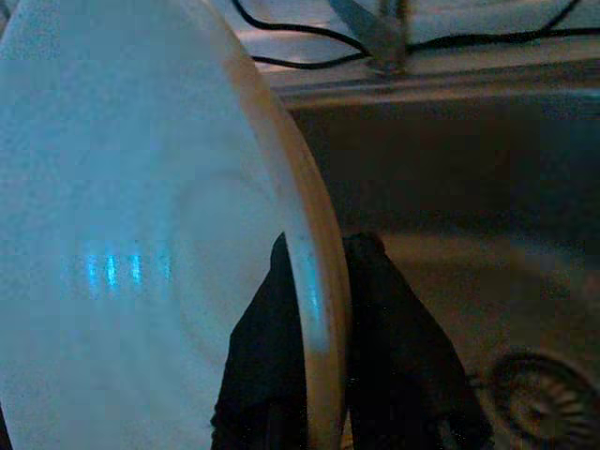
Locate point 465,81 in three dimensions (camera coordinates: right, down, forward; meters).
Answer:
(0.146, -0.120, 0.327)

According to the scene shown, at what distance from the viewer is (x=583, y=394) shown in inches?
11.96

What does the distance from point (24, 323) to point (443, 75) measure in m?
0.35

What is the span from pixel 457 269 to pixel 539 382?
118 millimetres

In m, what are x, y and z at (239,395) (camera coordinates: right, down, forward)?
(-0.009, 0.027, 0.056)

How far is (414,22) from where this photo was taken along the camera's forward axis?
0.36m

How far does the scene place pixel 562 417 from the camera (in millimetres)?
306

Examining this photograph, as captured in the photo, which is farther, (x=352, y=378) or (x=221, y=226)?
(x=221, y=226)

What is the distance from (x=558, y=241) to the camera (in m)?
0.35

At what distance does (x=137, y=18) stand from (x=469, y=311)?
0.36 meters

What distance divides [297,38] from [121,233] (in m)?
0.31

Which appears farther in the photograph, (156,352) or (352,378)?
(156,352)

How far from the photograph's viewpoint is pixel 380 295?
0.07 meters

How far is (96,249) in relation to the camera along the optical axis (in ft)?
0.49

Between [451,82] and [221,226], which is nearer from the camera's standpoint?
[221,226]

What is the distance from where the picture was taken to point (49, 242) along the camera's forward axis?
14.7cm

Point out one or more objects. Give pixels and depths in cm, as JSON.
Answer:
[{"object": "plate", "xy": [123, 253], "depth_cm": 14.9}]

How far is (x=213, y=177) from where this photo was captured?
0.12 metres
